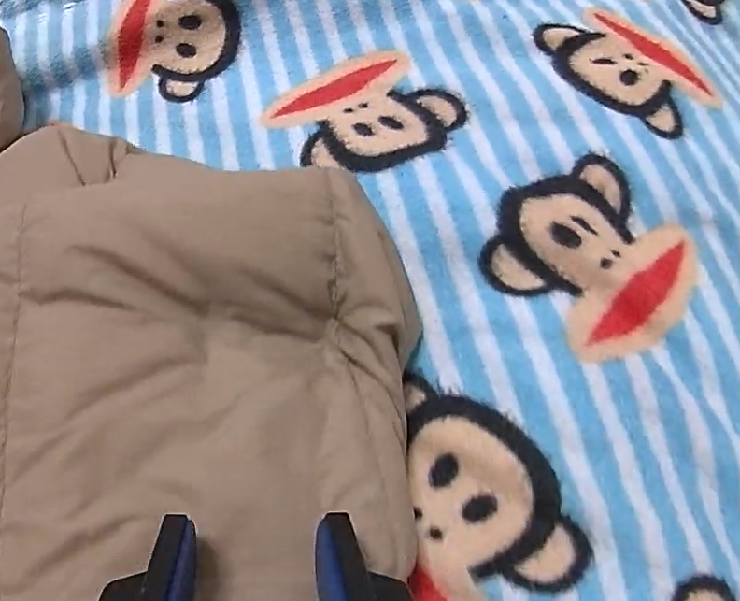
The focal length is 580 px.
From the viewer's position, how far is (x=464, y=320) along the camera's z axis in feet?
0.63

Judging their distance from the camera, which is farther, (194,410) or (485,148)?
(485,148)

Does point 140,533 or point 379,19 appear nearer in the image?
point 140,533

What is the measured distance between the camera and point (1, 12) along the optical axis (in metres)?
0.24

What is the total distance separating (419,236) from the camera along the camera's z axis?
0.21 m

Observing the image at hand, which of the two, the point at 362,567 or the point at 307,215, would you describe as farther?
the point at 307,215

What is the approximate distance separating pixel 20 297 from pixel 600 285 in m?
0.19

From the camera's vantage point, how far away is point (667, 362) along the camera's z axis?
0.18 m

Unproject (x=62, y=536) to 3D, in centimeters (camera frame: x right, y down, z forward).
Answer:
(-7.2, 5.5, 11.6)

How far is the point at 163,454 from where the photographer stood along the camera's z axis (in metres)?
0.13

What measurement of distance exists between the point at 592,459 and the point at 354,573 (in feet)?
0.33

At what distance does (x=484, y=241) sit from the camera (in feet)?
0.67

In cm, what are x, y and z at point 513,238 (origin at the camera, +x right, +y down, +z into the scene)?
(5.2, -2.3, 20.4)

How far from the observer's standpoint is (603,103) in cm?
22.5

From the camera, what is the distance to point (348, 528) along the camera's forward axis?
4.33 inches

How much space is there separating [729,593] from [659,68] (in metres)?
0.21

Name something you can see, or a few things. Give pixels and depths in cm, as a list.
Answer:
- monkey blanket [687, 219]: 19.9 cm
